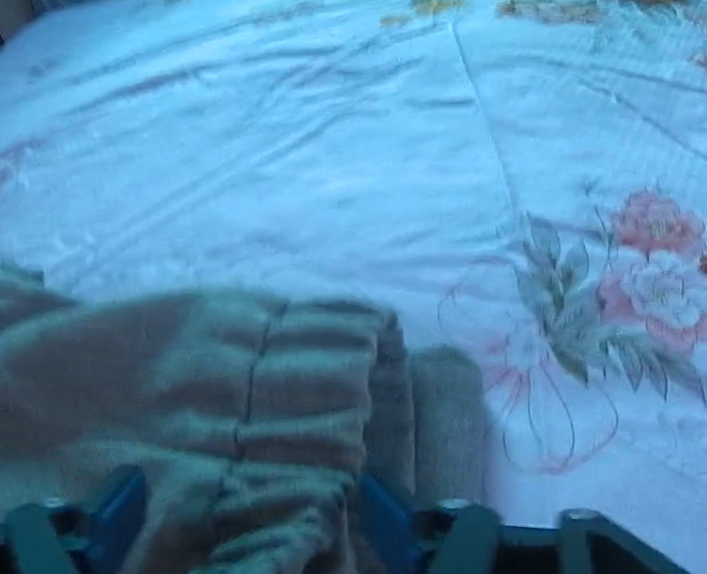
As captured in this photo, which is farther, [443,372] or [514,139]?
[514,139]

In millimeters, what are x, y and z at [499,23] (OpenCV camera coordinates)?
(162, -278, 561)

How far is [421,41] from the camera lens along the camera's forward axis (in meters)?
0.56

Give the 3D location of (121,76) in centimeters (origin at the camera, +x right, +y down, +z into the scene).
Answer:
(-30.0, -29.2, 70.5)

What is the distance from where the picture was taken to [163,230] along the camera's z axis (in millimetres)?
397

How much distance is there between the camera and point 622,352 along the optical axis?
0.26 m

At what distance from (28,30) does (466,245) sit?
1.38m

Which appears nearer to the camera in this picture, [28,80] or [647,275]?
[647,275]

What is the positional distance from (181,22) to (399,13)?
1.342ft

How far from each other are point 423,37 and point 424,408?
463mm

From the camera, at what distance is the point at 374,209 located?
36.7cm

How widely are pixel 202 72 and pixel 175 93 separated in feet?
0.16

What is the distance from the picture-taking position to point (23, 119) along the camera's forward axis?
2.321 feet

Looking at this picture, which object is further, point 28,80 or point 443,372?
point 28,80

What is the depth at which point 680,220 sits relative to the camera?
308mm

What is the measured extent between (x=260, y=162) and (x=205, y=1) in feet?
2.23

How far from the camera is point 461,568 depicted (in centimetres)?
7.4

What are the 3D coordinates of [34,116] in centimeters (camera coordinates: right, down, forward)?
(-43.3, -25.1, 70.3)

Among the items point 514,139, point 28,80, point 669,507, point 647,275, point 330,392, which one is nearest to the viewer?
point 330,392

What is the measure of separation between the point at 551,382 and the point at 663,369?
5.7 cm

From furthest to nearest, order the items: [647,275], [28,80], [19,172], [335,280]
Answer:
[28,80]
[19,172]
[335,280]
[647,275]

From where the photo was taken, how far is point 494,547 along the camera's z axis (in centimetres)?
8.1

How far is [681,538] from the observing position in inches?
7.43
